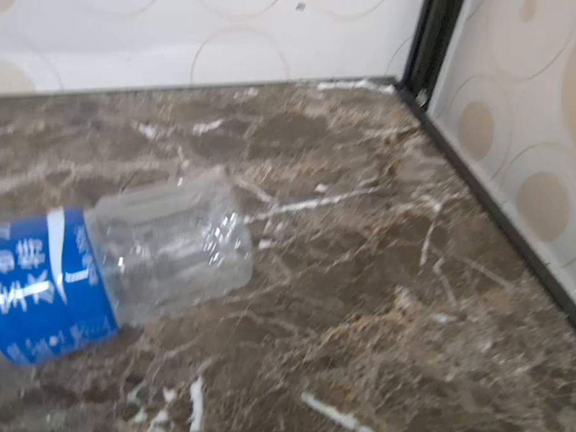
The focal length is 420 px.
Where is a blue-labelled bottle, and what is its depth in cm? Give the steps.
Pixel: (63, 276)
Edges: (40, 216), (76, 349)
Size in the image = sqrt((76 - 40)**2 + (349 - 216)**2) = 138 px
Actual size ~ 6.0 cm
Depth = focal length * actual size / size in the image = 420 * 6.0 / 138 = 18.3 cm
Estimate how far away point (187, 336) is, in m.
0.234
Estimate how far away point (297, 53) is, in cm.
44.3
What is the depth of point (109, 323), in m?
0.198
